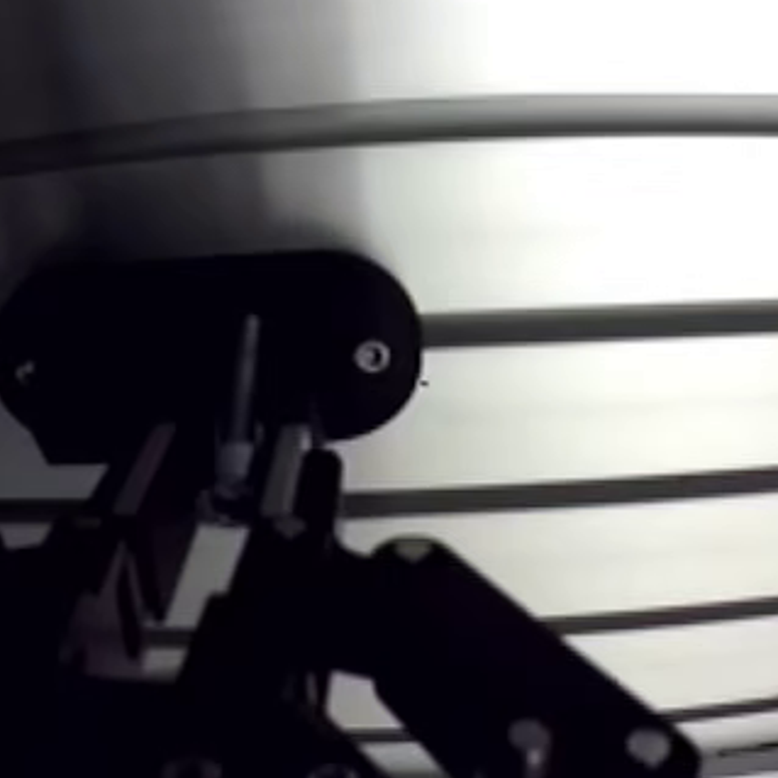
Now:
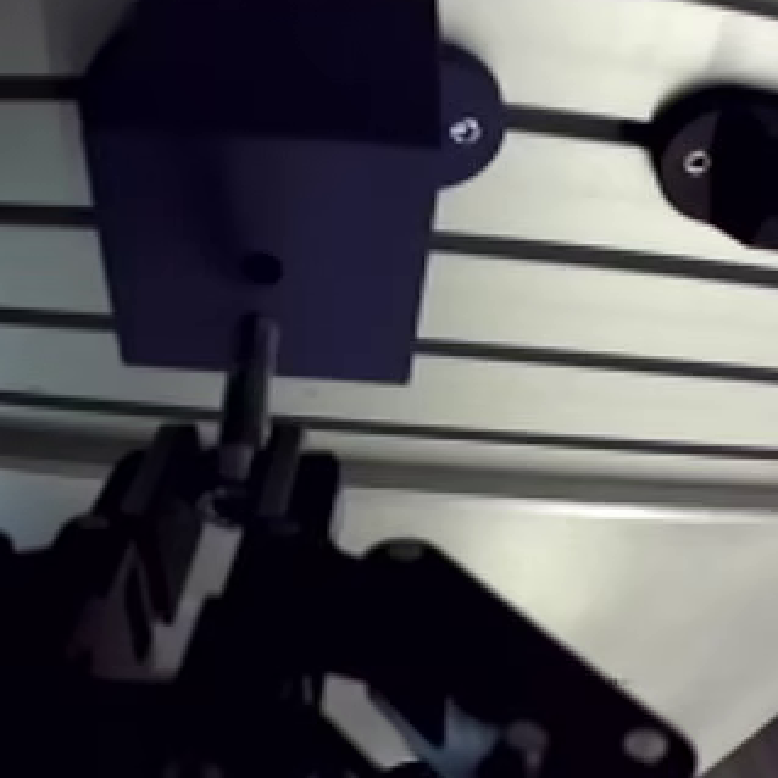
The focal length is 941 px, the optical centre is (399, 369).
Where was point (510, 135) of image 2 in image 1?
out of view
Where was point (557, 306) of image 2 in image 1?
hidden
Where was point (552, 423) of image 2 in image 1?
hidden
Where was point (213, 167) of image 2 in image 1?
out of view
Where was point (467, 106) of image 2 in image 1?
out of view
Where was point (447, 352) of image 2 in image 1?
out of view
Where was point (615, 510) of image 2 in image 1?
out of view
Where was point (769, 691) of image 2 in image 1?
out of view
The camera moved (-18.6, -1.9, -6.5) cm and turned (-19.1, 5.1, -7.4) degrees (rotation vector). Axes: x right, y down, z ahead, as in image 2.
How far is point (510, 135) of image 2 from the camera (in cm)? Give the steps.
Same point in image 1: out of view, so can't triangulate
Estimated depth ≈ 26.2 cm
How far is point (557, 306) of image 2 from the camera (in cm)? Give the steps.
Same point in image 1: hidden, so can't triangulate
Estimated depth ≈ 31.4 cm
